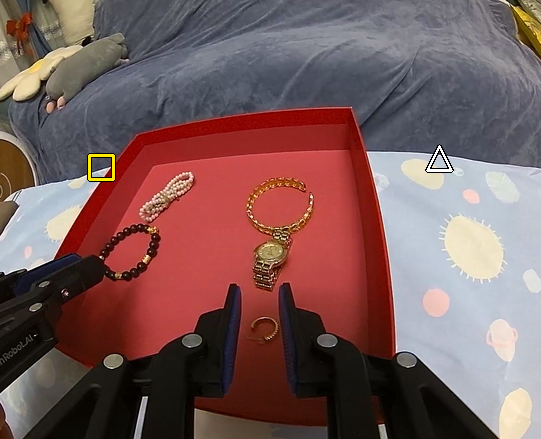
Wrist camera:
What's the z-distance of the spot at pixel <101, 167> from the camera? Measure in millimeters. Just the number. 799
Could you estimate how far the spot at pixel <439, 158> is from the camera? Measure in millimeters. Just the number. 235
